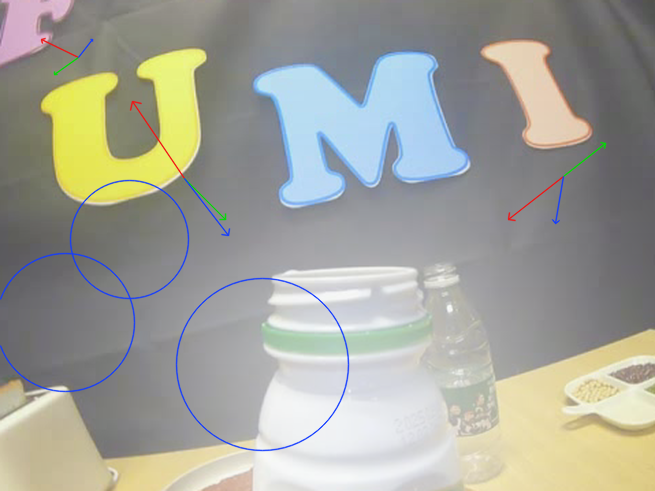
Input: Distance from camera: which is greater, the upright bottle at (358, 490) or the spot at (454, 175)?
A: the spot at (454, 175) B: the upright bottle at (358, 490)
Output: A
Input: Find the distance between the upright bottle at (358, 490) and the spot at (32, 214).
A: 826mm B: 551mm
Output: A
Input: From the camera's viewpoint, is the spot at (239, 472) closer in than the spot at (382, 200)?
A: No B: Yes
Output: B
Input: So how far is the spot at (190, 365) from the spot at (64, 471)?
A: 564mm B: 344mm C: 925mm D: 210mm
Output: B
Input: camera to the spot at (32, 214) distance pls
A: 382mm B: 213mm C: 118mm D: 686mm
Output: D
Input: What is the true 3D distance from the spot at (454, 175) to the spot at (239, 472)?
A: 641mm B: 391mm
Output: A
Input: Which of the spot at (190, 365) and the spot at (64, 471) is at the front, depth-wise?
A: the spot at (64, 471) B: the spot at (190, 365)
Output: A
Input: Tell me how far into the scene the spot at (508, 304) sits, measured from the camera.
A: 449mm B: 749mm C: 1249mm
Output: B
